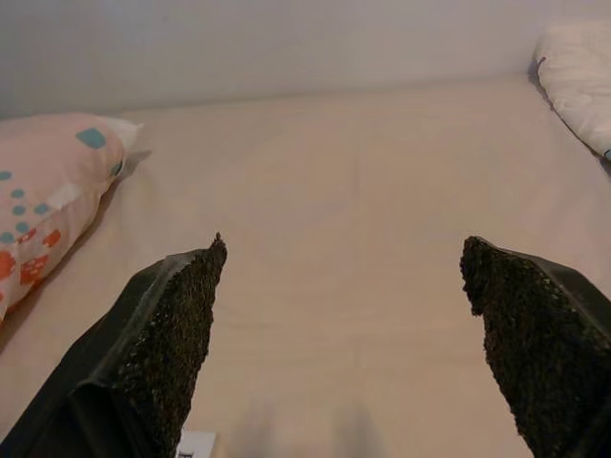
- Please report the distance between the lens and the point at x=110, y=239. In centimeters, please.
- 55.4 cm
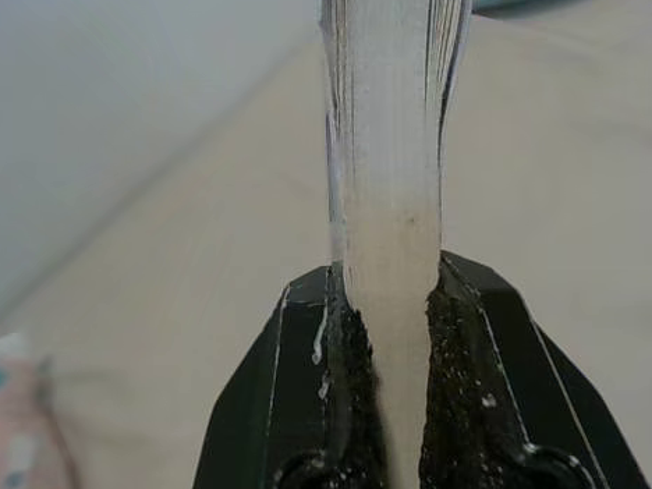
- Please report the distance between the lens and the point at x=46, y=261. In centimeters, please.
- 89.5 cm
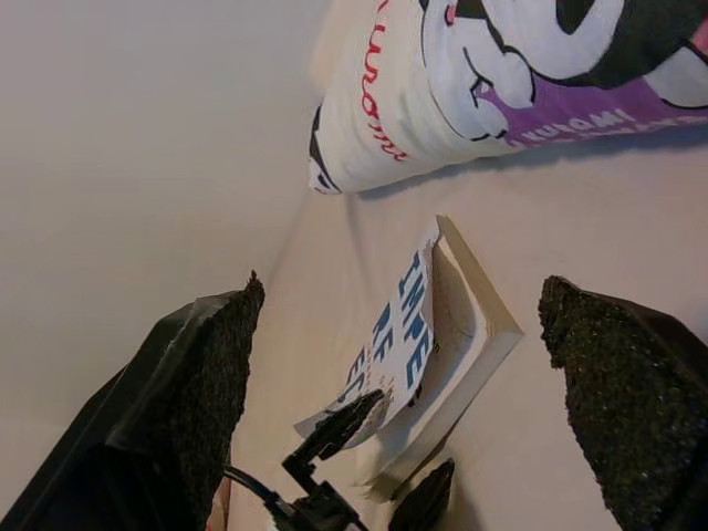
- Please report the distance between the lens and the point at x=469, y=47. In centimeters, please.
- 19.0 cm
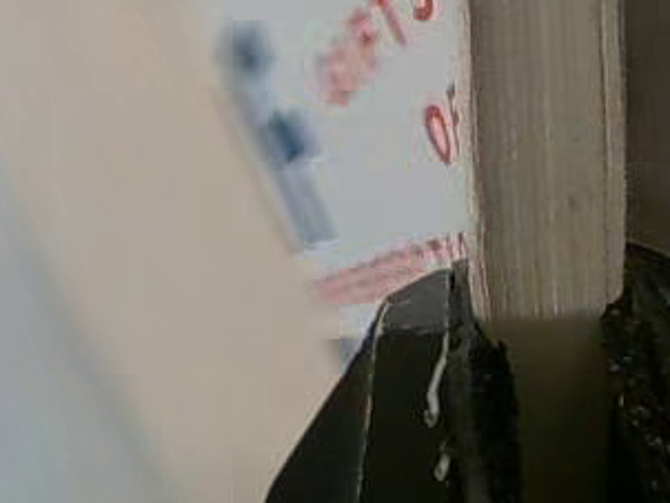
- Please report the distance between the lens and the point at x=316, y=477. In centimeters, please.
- 6.8 cm
